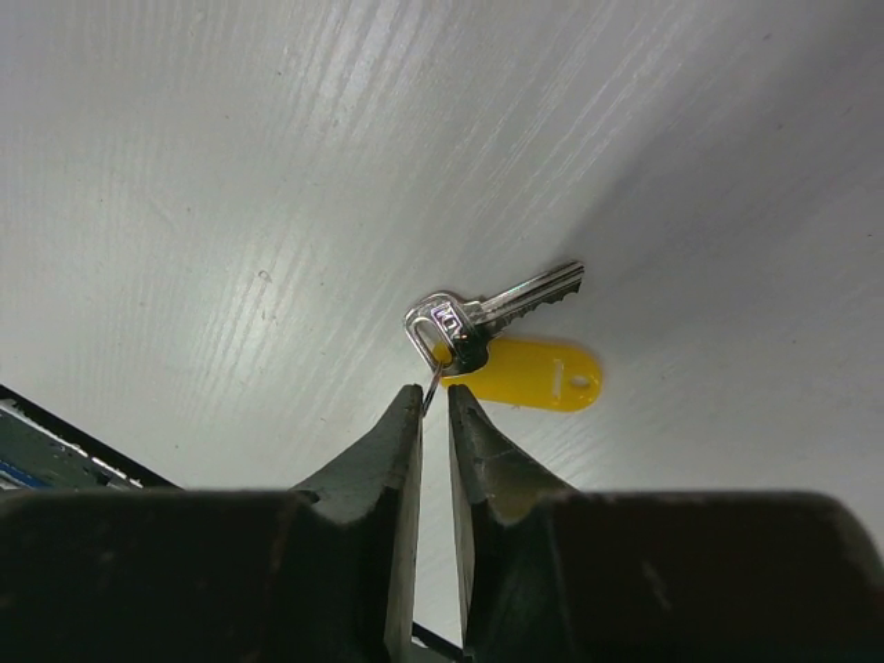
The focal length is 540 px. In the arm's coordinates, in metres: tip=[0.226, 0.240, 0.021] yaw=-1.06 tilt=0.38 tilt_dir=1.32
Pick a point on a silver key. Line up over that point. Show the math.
Silver key: at (464, 325)
Where the gripper would land: (445, 370)
Error right in the image ~ 0.005 m
Error up in the image ~ 0.015 m
Image right, in the arm's axes = (cos(yaw), sin(yaw)) = (cos(-1.06), sin(-1.06)) = (0.489, -0.872)
Image up, in the arm's axes = (-sin(yaw), cos(yaw)) = (0.872, 0.489)
Move = error right * image right + error up * image up = 0.005 * (0.489, -0.872) + 0.015 * (0.872, 0.489) = (0.016, 0.003) m
New position = tip + move = (0.226, 0.240) + (0.016, 0.003) = (0.242, 0.243) m
Distance to move = sqrt(0.016**2 + 0.003**2) = 0.016 m
Lined up before moving (within 0.02 m)? 0.016 < 0.02, so yes
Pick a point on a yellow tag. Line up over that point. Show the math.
Yellow tag: at (532, 373)
Where the gripper would land: (445, 370)
Error right in the image ~ 0.025 m
Error up in the image ~ 0.003 m
Image right, in the arm's axes = (cos(yaw), sin(yaw)) = (cos(-1.06), sin(-1.06)) = (0.489, -0.872)
Image up, in the arm's axes = (-sin(yaw), cos(yaw)) = (0.872, 0.489)
Move = error right * image right + error up * image up = 0.025 * (0.489, -0.872) + 0.003 * (0.872, 0.489) = (0.015, -0.020) m
New position = tip + move = (0.226, 0.240) + (0.015, -0.020) = (0.241, 0.220) m
Distance to move = sqrt(0.015**2 + (-0.020)**2) = 0.025 m
Lined up before moving (within 0.02 m)? 0.025 >= 0.02, so no
